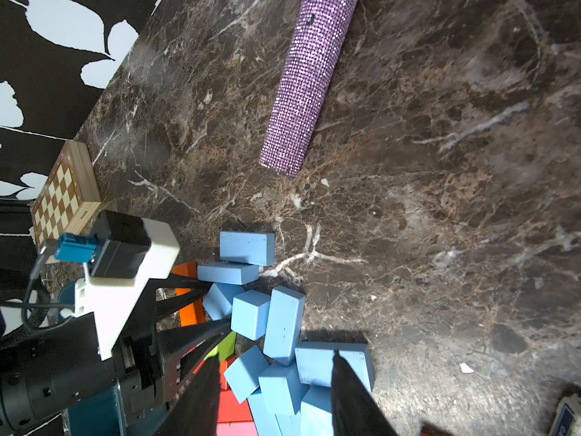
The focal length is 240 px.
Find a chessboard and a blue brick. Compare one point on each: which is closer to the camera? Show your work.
Chessboard: pixel (67, 203), depth ≈ 43.7 cm
Blue brick: pixel (287, 302), depth ≈ 22.0 cm
Comparison: 22.0 < 43.7
Closer: blue brick
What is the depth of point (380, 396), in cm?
19.3
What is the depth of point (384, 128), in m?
0.188
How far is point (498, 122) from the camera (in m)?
0.153
